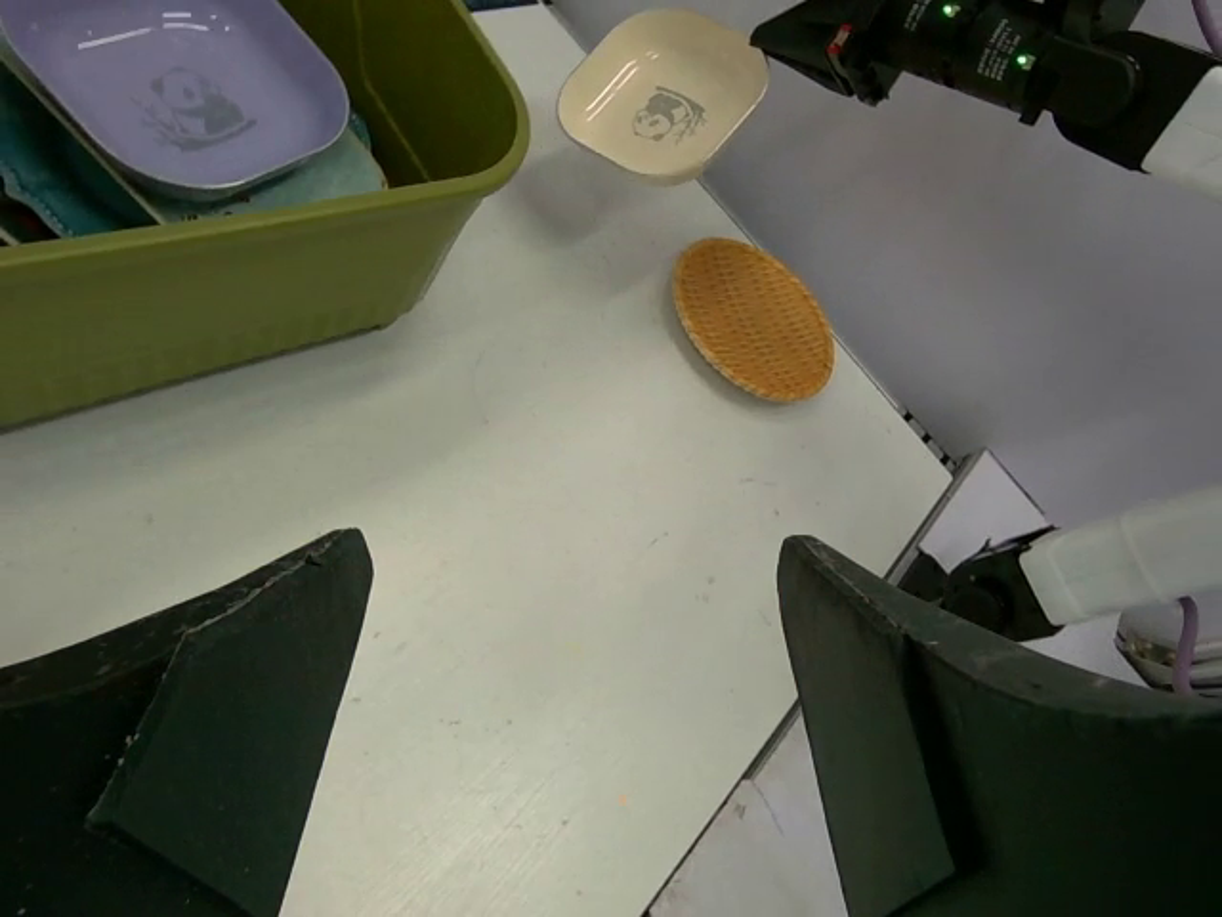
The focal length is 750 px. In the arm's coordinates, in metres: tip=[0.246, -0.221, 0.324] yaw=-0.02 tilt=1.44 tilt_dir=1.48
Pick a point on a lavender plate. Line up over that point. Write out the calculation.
Lavender plate: pixel (205, 96)
Spot straight below the gripper: (307, 766)
Gap right in the image ≈ -0.138 m
Gap up in the image ≈ 0.328 m
Image right, in the arm's axes = (cos(yaw), sin(yaw)) = (cos(-0.02), sin(-0.02)) = (1.000, -0.020)
Image up, in the arm's axes = (-sin(yaw), cos(yaw)) = (0.020, 1.000)
Move = gap right · image right + gap up · image up = -0.138 · (1.000, -0.020) + 0.328 · (0.020, 1.000) = (-0.131, 0.331) m
Goal = tip + move = (0.246, -0.221) + (-0.131, 0.331) = (0.115, 0.110) m
Length of the move = √((-0.131)² + 0.331²) = 0.356 m
Lined up to begin with (within 0.02 m)? 0.356 ≥ 0.02, so no
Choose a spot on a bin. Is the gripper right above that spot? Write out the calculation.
Bin: pixel (121, 314)
Spot straight below the gripper: (307, 766)
Gap right in the image ≈ -0.132 m
Gap up in the image ≈ 0.165 m
Image right, in the arm's axes = (cos(yaw), sin(yaw)) = (cos(-0.02), sin(-0.02)) = (1.000, -0.020)
Image up, in the arm's axes = (-sin(yaw), cos(yaw)) = (0.020, 1.000)
Move = gap right · image right + gap up · image up = -0.132 · (1.000, -0.020) + 0.165 · (0.020, 1.000) = (-0.129, 0.168) m
Goal = tip + move = (0.246, -0.221) + (-0.129, 0.168) = (0.117, -0.053) m
Length of the move = √((-0.129)² + 0.168²) = 0.212 m
Lined up (within 0.02 m)? 0.212 ≥ 0.02, so no
